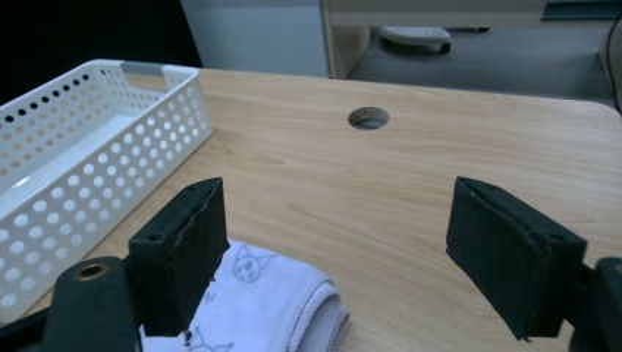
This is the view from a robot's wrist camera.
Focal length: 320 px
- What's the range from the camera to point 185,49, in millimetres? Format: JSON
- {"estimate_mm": 1437}
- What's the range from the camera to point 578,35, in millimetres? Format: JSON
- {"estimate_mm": 1612}
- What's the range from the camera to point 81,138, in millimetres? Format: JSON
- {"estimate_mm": 445}
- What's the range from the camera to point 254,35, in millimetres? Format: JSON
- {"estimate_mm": 1463}
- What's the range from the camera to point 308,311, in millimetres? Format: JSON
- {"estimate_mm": 178}
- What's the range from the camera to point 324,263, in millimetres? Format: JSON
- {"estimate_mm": 252}
